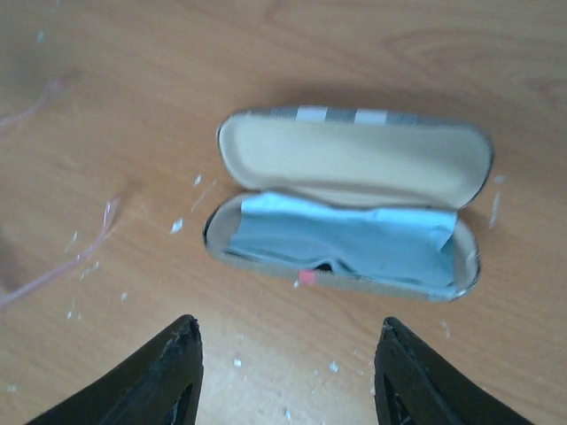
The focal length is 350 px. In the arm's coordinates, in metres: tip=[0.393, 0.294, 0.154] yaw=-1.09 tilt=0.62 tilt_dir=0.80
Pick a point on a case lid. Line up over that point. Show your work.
Case lid: at (354, 159)
Going straight down, the gripper lands at: (327, 287)
Offset right in the image ≈ 0.016 m
Offset up in the image ≈ 0.078 m
Image right, in the arm's axes = (cos(yaw), sin(yaw)) = (cos(-1.09), sin(-1.09)) = (0.462, -0.887)
Image up, in the arm's axes = (-sin(yaw), cos(yaw)) = (0.887, 0.462)
Move = offset right * image right + offset up * image up = 0.016 * (0.462, -0.887) + 0.078 * (0.887, 0.462) = (0.077, 0.022) m
Target = tip + move = (0.393, 0.294) + (0.077, 0.022) = (0.470, 0.316) m
Distance to move = sqrt(0.077^2 + 0.022^2) = 0.080 m
Lined up already (within 0.02 m)? 0.080 >= 0.02, so no
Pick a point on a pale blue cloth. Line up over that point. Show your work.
Pale blue cloth: at (345, 240)
Going straight down, the gripper lands at: (327, 287)
Offset right in the image ≈ 0.008 m
Offset up in the image ≈ 0.026 m
Image right, in the arm's axes = (cos(yaw), sin(yaw)) = (cos(-1.09), sin(-1.09)) = (0.462, -0.887)
Image up, in the arm's axes = (-sin(yaw), cos(yaw)) = (0.887, 0.462)
Move = offset right * image right + offset up * image up = 0.008 * (0.462, -0.887) + 0.026 * (0.887, 0.462) = (0.027, 0.005) m
Target = tip + move = (0.393, 0.294) + (0.027, 0.005) = (0.420, 0.299) m
Distance to move = sqrt(0.027^2 + 0.005^2) = 0.027 m
Lined up already (within 0.02 m)? 0.027 >= 0.02, so no
